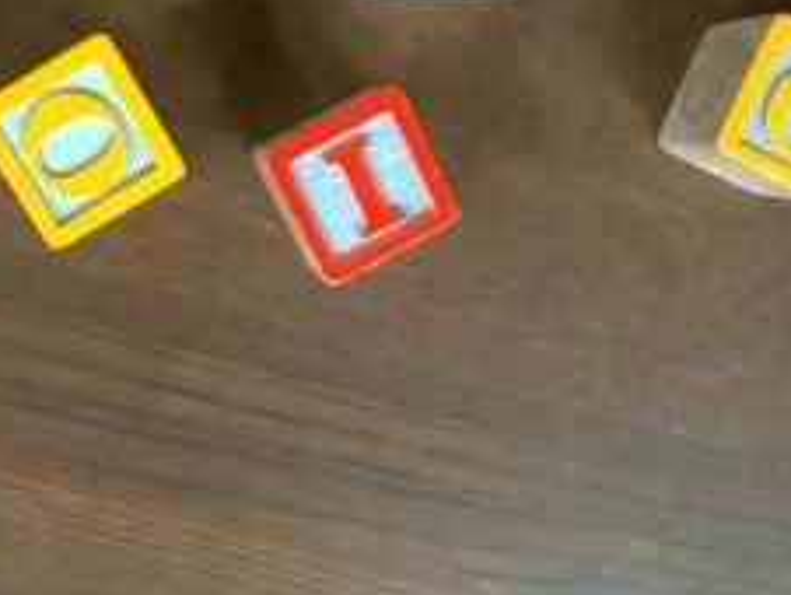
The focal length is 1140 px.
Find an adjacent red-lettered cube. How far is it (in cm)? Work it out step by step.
Pixel: (355, 176)
Opposite edges: (323, 113), (394, 254)
Span in the image = √((394 - 323)² + (254 - 113)²) = 158 px
Actual span ≈ 3.1 cm
Depth = focal length × actual span / span in the image = 1140 × 3.1 / 158 = 22.4 cm
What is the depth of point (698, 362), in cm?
27.6
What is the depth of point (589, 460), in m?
0.28
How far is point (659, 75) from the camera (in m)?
0.26
